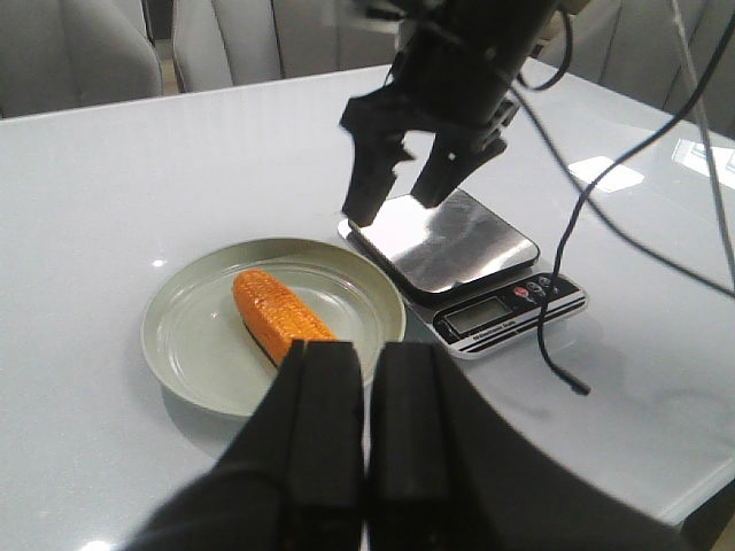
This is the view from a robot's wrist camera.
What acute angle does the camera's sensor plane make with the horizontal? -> Approximately 52 degrees
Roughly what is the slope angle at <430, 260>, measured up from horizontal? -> Approximately 1 degree
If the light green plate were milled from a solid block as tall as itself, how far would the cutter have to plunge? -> Approximately 2.0 centimetres
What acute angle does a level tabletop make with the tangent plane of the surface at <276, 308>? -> Approximately 8 degrees
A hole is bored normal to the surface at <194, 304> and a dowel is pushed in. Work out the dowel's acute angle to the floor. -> Approximately 71 degrees
